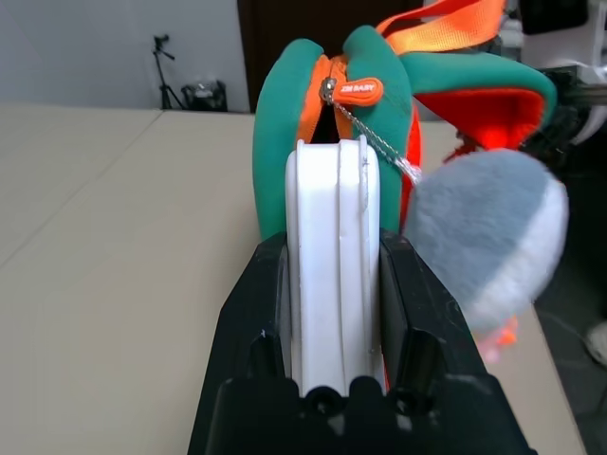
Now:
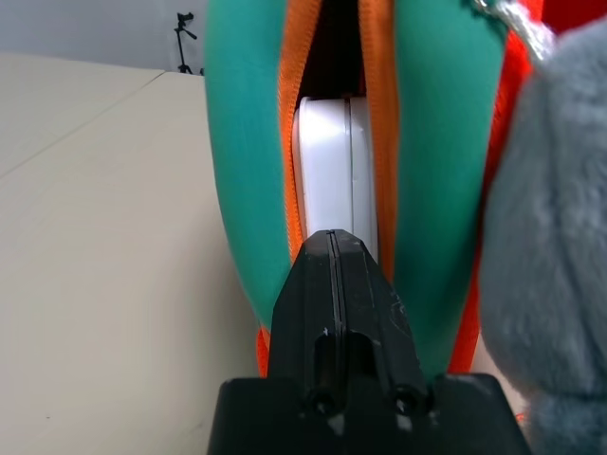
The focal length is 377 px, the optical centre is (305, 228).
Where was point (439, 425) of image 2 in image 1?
on the gripper
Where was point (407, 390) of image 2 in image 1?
on the gripper
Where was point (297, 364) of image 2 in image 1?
on the gripper
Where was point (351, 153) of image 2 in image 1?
[340, 208]
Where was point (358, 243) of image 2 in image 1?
on the gripper
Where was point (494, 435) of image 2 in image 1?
on the gripper
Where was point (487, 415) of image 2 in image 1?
on the gripper
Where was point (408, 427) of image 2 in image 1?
on the gripper
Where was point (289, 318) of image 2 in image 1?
on the gripper
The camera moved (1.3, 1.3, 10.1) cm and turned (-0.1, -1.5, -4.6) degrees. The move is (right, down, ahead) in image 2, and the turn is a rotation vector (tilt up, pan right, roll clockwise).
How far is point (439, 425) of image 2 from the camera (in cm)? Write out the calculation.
Same point in image 1: it moves with the camera, so can't triangulate
Estimated depth ≈ 5.6 cm
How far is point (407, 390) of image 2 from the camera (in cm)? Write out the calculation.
Same point in image 1: it moves with the camera, so can't triangulate
Estimated depth ≈ 6.3 cm
